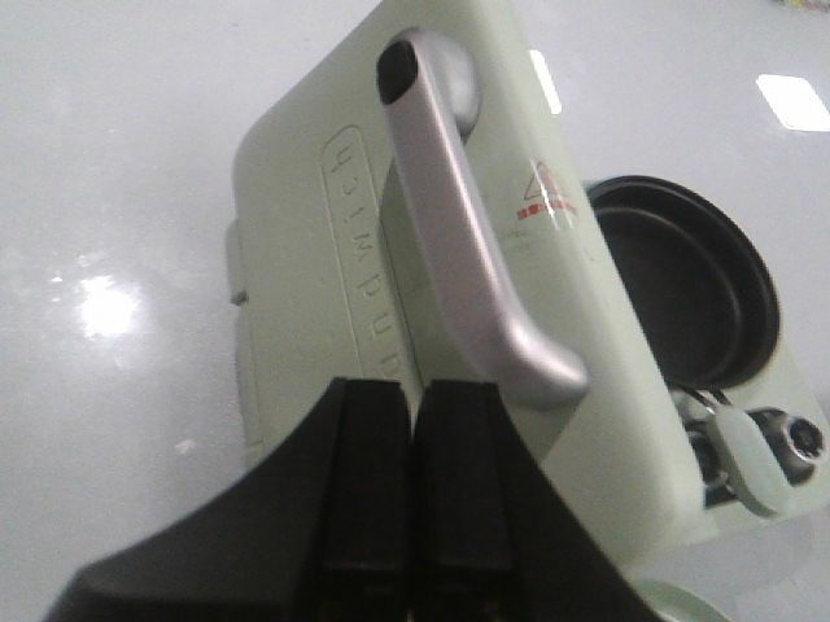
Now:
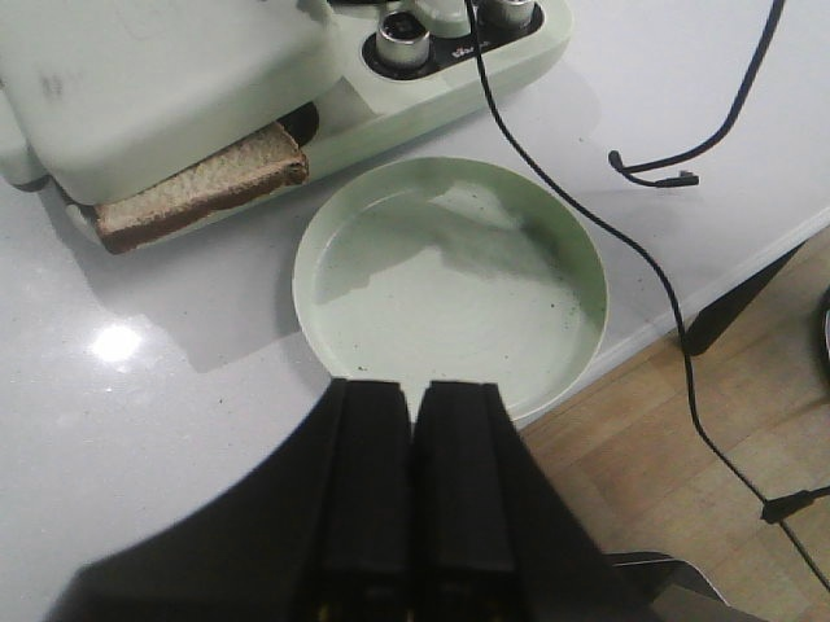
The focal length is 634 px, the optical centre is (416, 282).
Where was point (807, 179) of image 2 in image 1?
out of view
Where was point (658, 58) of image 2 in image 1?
out of view
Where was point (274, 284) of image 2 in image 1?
out of view
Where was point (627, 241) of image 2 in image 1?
out of view
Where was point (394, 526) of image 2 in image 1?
on the gripper
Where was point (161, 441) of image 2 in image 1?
out of view
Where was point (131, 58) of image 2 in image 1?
hidden
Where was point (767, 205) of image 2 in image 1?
out of view
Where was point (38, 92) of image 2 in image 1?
hidden
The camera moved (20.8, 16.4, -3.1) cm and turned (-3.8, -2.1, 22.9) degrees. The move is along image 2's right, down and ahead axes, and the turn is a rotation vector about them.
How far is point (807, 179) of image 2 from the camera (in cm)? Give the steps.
Same point in image 1: out of view, so can't triangulate
Depth by eye ≈ 45.9 cm
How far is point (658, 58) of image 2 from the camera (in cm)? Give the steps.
Same point in image 1: out of view, so can't triangulate
Depth by eye ≈ 51.3 cm
